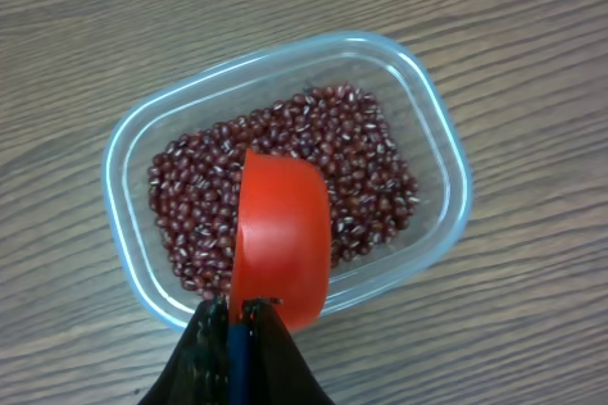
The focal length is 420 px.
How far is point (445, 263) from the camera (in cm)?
24.5
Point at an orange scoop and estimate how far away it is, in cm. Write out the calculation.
Position in the image: (282, 236)
Edge pixels: (237, 237), (330, 246)
Size in the image = √((330 - 237)² + (246 - 237)²) = 93 px
Actual size ≈ 2.9 cm
Distance from the camera = focal length × actual size / size in the image = 420 × 2.9 / 93 = 13.1 cm
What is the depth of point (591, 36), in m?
0.26
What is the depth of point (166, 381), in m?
0.06
